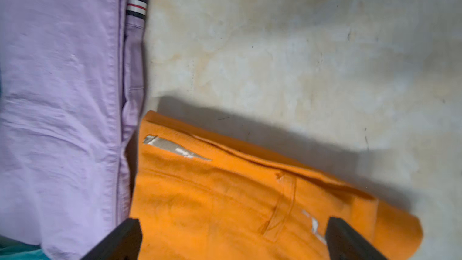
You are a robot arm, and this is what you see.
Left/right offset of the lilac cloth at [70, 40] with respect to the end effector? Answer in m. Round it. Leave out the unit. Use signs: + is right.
-0.17
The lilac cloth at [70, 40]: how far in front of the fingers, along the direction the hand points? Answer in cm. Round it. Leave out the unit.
17
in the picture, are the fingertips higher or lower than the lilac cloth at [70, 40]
lower
